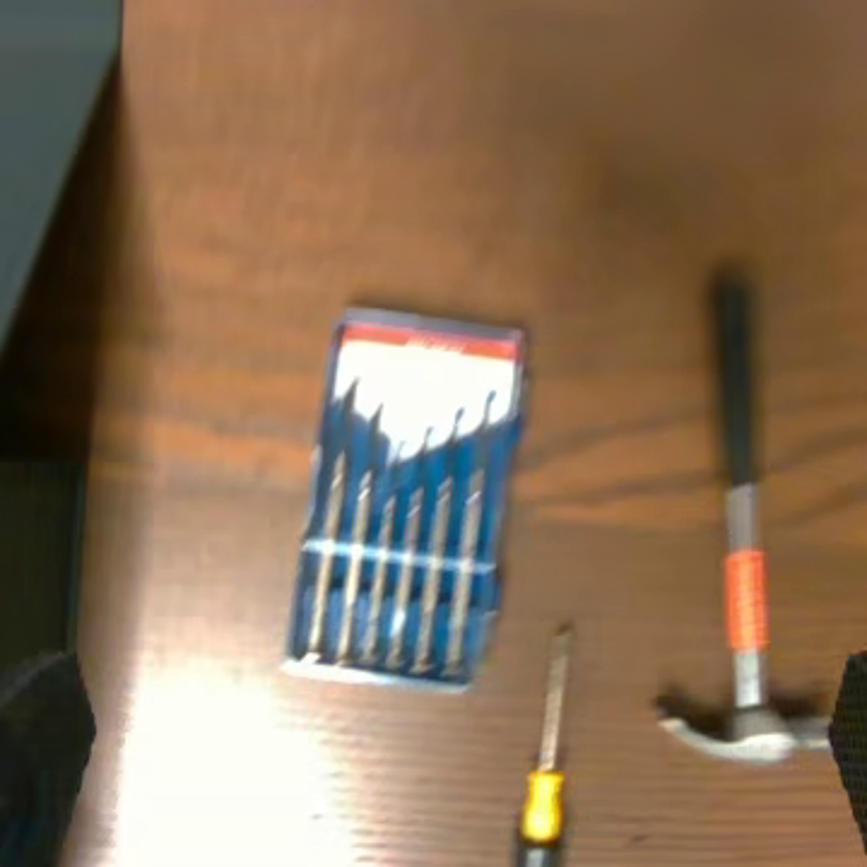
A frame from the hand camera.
the hammer in-plane gripper correction:
112 millimeters to the right, 147 millimeters down
